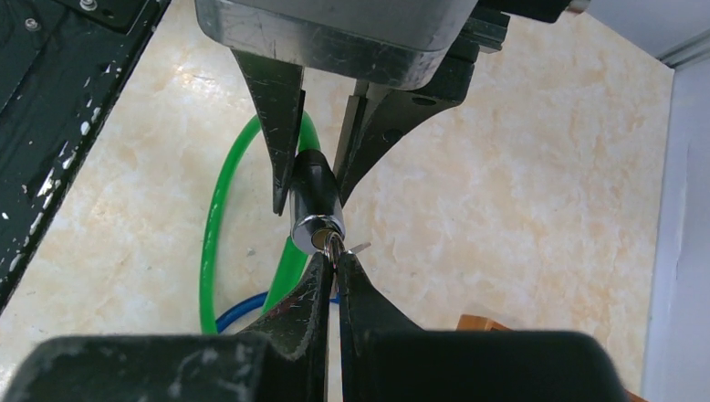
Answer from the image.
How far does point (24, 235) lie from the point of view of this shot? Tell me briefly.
Looking through the camera, point (24, 235) is about 0.319 m away.
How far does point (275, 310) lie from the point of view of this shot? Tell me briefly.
Looking through the camera, point (275, 310) is about 0.091 m away.
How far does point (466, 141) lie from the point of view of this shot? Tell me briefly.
Looking through the camera, point (466, 141) is about 0.490 m away.
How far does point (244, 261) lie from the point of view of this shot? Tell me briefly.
Looking through the camera, point (244, 261) is about 0.376 m away.
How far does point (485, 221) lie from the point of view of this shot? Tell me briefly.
Looking through the camera, point (485, 221) is about 0.480 m away.
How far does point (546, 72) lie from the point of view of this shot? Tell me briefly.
Looking through the camera, point (546, 72) is about 0.559 m away.
